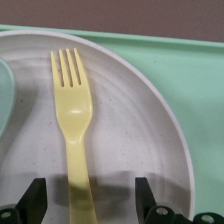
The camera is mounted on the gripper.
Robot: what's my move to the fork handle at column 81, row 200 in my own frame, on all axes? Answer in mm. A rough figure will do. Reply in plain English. You'd move 6 millimetres left, 4 millimetres down and 8 millimetres back.
